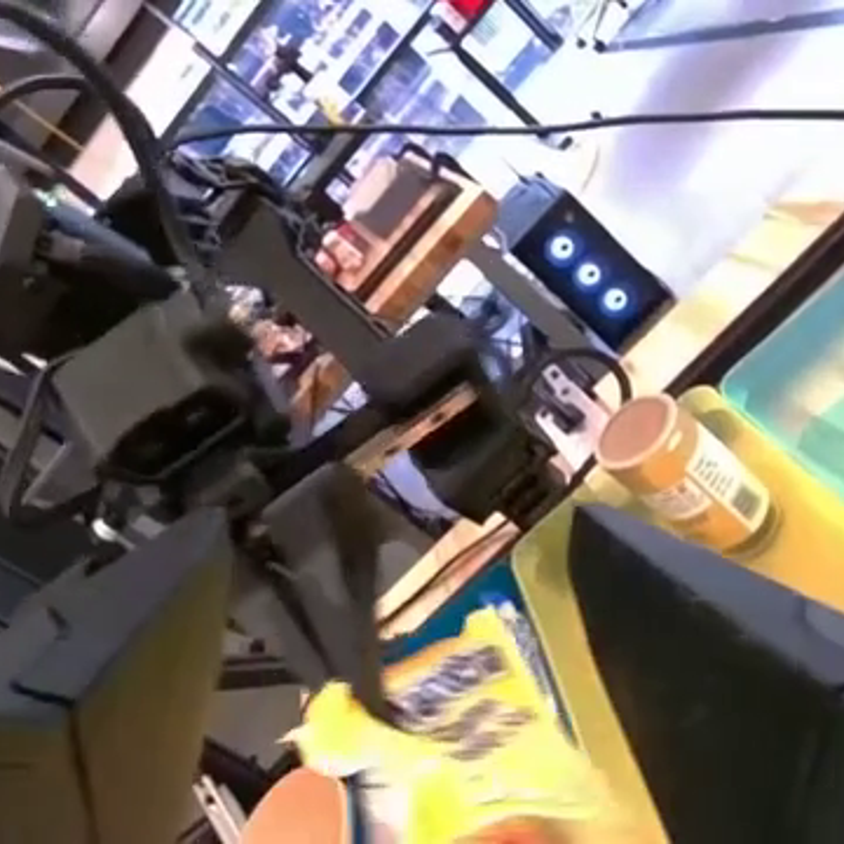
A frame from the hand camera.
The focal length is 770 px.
move to the yellow ramen noodle soup packet in tool frame: 2 cm right, 10 cm down, 6 cm forward.
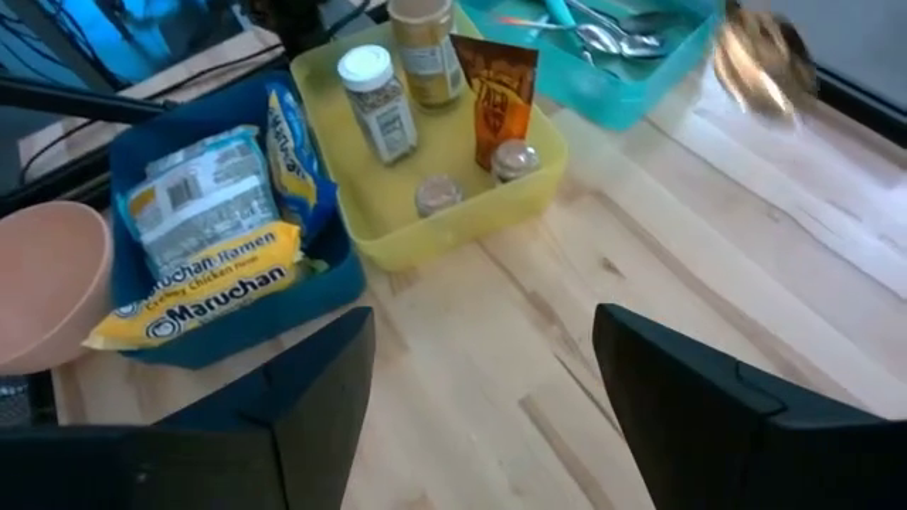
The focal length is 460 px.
move to the teal bin @ (x=612, y=92) in tool frame: 13 cm right, 4 cm up, 34 cm forward.
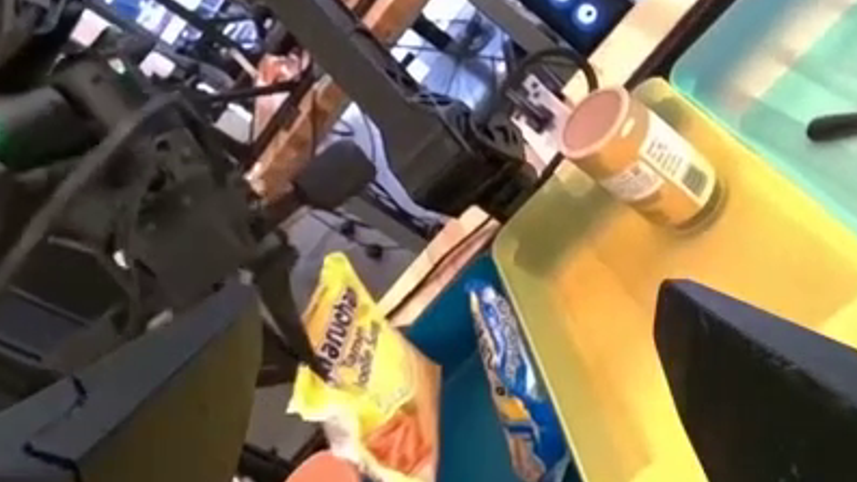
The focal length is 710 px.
move to the yellow ramen noodle soup packet in tool frame: 3 cm left, 19 cm down, 23 cm forward.
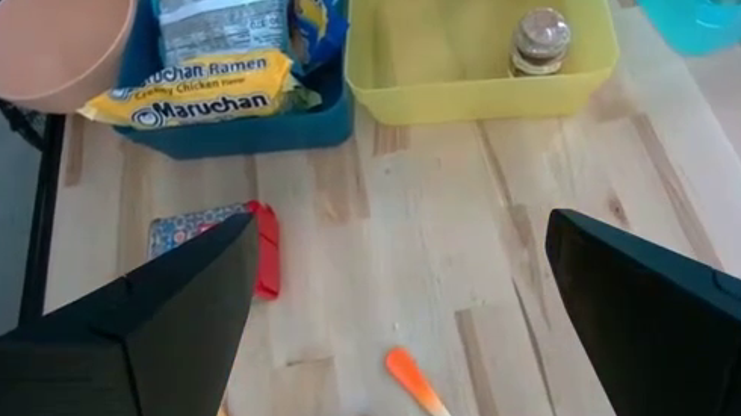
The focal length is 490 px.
move to the packet @ (x=321, y=21) in tool frame: 5 cm left, 2 cm up, 28 cm forward.
